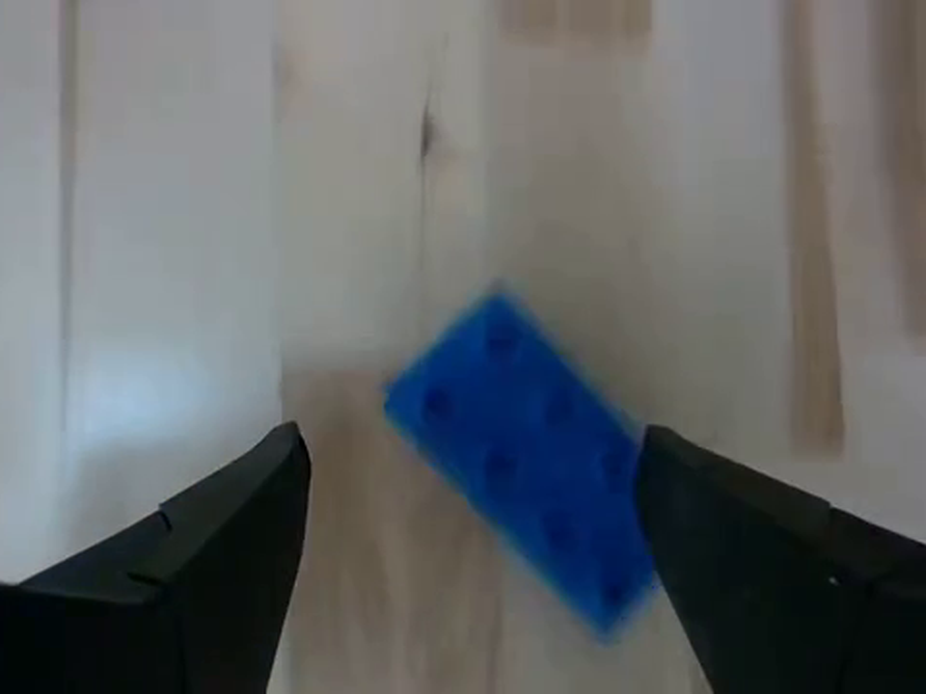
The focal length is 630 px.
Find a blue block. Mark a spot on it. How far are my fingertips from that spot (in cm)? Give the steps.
Where the fingertips would meet: at (468, 461), depth ≈ 11.0 cm
Blue block: at (510, 425), depth ≈ 11.6 cm
Ahead = object depth - fingertip depth = 11.6 - 11.0 = 0.6 cm
Right of the fingertips ≈ 0.8 cm
Down from the fingertips ≈ -0.6 cm
Straight-line distance = √(ahead² + right² + down²) = √(0.6² + 0.8² + (-0.6)²) = 1.2 cm
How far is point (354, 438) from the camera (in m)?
0.132
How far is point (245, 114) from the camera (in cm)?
13.2
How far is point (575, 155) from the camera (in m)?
0.143
